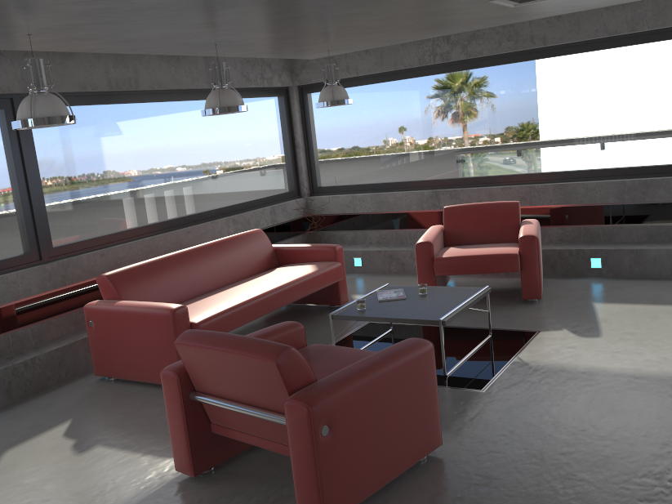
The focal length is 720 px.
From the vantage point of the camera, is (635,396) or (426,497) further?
(635,396)

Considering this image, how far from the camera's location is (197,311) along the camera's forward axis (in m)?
5.88

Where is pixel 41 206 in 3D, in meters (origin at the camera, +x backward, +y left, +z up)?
(-6.39, 2.64, 0.41)

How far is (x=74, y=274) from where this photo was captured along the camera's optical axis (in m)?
6.59

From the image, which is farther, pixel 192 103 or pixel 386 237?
pixel 386 237

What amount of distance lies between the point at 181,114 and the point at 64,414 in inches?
152

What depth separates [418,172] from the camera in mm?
9200

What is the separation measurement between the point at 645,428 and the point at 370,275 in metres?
5.11

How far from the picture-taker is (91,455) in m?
4.54

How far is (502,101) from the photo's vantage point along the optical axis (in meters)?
8.49

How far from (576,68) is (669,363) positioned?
403cm

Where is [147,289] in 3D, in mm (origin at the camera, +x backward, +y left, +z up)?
(-6210, 1635, -325)

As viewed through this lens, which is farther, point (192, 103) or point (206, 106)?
point (192, 103)

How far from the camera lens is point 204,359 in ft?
12.3

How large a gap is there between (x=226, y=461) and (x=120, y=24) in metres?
2.75

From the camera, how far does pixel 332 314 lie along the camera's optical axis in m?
5.71

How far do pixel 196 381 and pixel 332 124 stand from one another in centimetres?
627

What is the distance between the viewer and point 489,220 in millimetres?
7723

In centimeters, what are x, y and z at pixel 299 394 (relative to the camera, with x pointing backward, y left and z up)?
(-337, 17, -66)

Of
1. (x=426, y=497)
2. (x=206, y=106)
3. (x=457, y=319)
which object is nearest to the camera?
(x=426, y=497)

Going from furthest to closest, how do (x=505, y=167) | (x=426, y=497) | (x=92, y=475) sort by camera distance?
(x=505, y=167) > (x=92, y=475) > (x=426, y=497)

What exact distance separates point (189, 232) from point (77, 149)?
1.58 m

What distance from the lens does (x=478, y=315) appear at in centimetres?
678
